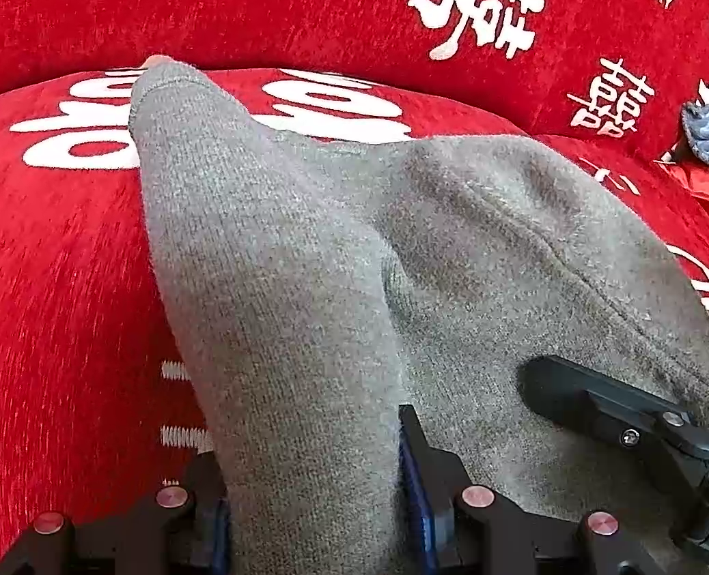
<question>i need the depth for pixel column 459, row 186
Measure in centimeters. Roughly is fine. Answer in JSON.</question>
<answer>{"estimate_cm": 18}</answer>
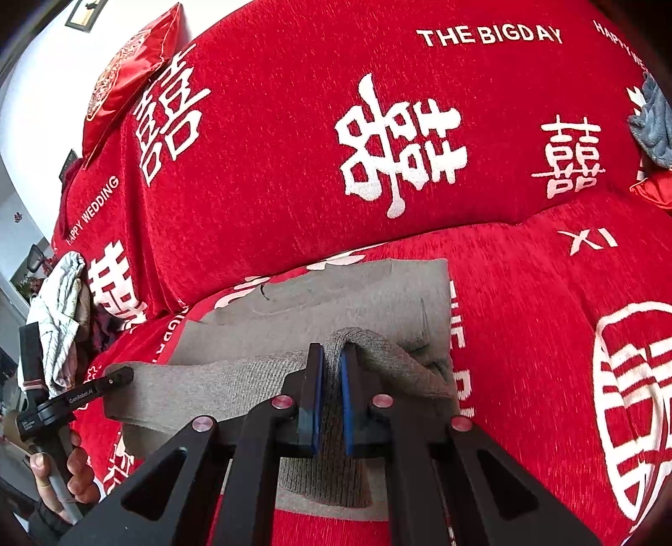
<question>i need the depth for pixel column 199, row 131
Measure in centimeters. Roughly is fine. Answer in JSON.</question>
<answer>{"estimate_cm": 35}</answer>
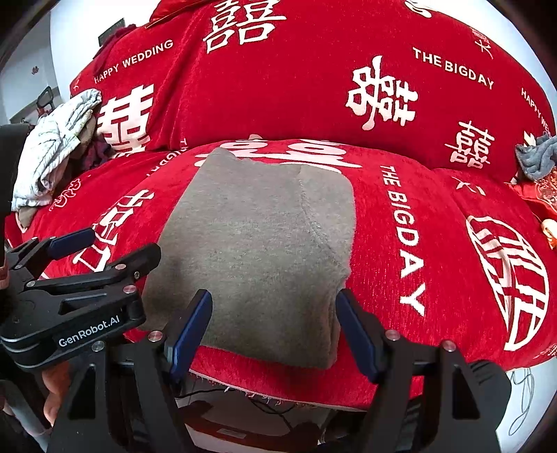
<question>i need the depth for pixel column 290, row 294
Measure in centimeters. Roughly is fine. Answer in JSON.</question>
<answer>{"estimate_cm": 17}</answer>
